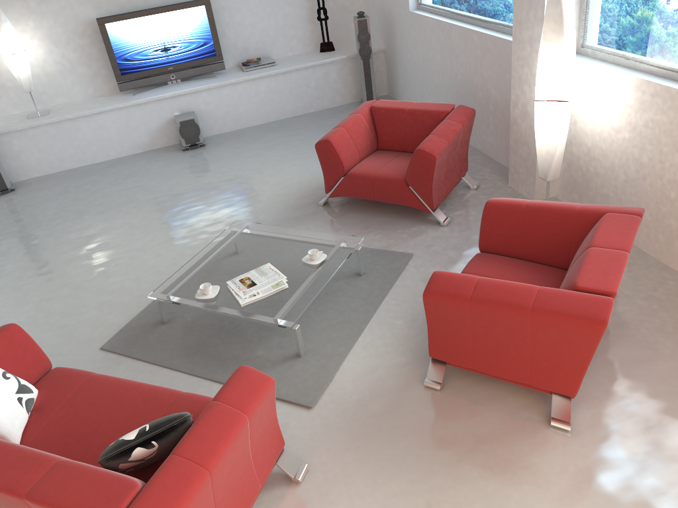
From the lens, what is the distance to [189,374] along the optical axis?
12.3 feet

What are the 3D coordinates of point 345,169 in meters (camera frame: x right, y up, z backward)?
(0.06, 0.75, -5.17)

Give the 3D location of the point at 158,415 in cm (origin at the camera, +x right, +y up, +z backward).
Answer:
(-90, -81, -293)

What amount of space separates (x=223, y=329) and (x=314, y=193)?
210 centimetres

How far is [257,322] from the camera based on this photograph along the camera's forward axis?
3.75 metres

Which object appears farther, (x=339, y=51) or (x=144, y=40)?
(x=339, y=51)

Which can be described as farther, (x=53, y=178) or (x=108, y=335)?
(x=53, y=178)

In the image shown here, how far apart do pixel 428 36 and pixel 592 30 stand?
2491 mm

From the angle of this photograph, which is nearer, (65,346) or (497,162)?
(65,346)

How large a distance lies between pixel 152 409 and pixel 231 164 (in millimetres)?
4162

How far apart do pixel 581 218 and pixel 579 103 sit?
1433 millimetres

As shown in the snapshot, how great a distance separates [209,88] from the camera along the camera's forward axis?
7.30 m

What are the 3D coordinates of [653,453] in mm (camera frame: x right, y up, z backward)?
(1520, -966, -2840)

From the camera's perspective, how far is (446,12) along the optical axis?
6198 millimetres

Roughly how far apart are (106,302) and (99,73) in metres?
4.06

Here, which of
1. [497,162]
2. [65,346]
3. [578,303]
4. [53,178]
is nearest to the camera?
[578,303]

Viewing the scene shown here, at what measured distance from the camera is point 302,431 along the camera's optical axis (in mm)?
3236

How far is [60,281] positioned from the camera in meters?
4.96

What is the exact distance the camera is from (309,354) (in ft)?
12.3

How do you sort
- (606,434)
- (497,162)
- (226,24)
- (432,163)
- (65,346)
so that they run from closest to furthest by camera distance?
(606,434)
(65,346)
(432,163)
(497,162)
(226,24)

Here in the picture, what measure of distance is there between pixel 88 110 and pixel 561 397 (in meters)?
6.20

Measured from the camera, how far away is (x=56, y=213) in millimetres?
6153

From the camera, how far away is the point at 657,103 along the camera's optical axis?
148 inches
